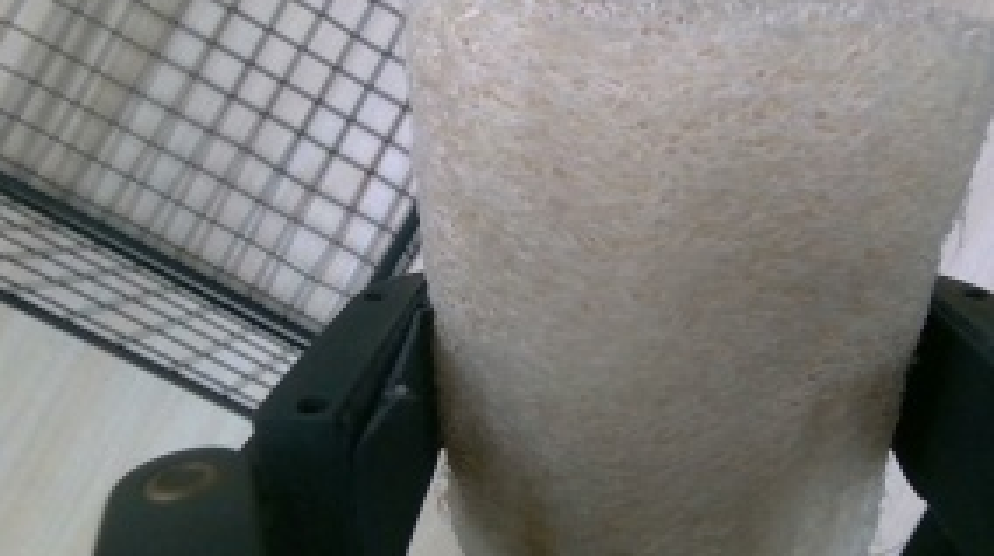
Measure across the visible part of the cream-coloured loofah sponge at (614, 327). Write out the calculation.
True size ~ 5.1 cm
Edge pixels: (435, 314), (913, 350)
Size in the image = sqrt((913 - 435)**2 + (350 - 314)**2) = 479 px
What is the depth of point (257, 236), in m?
0.252
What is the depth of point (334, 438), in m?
0.066
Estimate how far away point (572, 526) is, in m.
0.081
